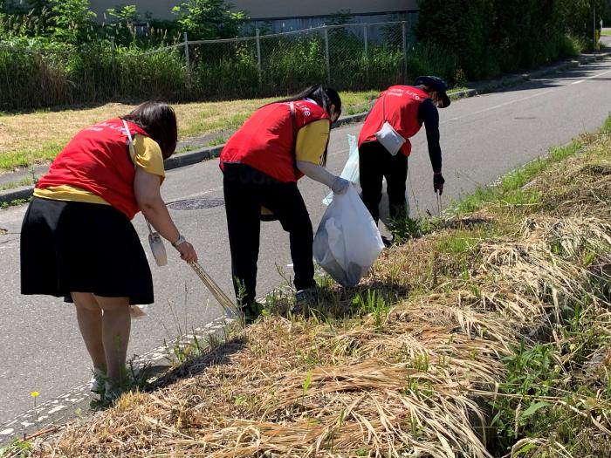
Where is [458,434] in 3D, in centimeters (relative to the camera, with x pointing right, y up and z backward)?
(61, -82, -318)

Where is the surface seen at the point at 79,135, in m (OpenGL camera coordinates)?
(-1.17, 0.49, -4.17)

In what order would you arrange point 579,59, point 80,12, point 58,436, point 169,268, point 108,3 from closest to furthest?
point 58,436
point 169,268
point 80,12
point 108,3
point 579,59

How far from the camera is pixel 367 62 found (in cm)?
2158

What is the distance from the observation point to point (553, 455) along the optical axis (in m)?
3.40

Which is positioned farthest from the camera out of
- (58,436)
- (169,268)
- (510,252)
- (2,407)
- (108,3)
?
(108,3)

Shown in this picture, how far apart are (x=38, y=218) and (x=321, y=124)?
5.90 feet

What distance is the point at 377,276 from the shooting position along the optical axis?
532cm

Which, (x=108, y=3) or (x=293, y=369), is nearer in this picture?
(x=293, y=369)

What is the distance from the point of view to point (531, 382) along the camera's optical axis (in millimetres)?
3748

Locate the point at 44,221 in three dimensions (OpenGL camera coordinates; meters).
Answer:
(-1.29, 0.04, -3.99)

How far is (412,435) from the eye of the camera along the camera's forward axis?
3076mm

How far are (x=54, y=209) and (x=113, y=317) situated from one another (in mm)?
634

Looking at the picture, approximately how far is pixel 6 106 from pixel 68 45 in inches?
89.6

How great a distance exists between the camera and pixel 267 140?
4883 millimetres

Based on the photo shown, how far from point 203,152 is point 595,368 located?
970 cm

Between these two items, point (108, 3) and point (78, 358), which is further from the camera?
point (108, 3)

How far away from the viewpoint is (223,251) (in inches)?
286

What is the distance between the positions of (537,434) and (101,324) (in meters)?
2.28

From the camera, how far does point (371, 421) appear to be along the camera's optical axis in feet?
10.4

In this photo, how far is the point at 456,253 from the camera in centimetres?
550

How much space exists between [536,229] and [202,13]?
18000 mm
